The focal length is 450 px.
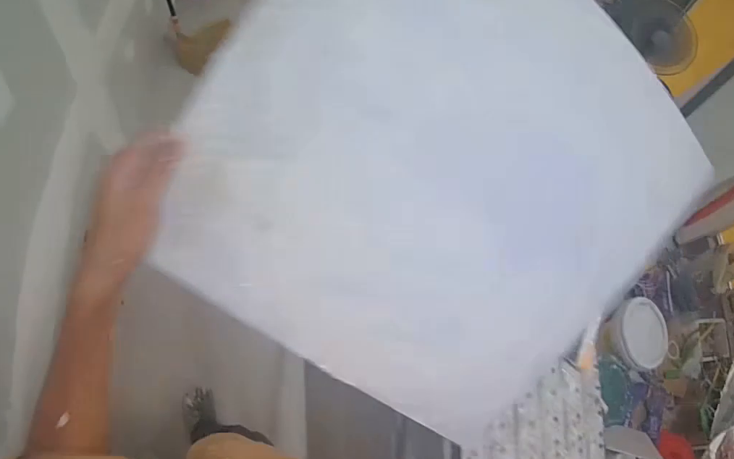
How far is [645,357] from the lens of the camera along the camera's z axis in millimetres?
1420

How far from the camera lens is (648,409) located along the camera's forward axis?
4.923 ft

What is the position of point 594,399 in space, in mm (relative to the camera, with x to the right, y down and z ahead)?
(513, 350, 839)

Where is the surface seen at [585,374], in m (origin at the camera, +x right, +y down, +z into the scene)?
(0.487, 0.295, 0.854)

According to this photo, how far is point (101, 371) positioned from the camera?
1.097ft

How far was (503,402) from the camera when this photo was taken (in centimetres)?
44.7

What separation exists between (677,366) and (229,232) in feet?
6.756

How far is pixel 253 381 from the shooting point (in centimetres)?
142.0

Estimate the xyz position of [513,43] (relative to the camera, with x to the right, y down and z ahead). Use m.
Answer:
(0.117, -0.151, 0.319)

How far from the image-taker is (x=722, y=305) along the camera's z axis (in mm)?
1570

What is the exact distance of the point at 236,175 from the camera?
1.125 feet

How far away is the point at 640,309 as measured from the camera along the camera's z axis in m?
1.431

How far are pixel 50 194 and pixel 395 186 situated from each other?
3.130 feet

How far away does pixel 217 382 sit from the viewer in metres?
1.444

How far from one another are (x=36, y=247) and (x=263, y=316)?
0.806 m

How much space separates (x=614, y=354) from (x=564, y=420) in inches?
30.56
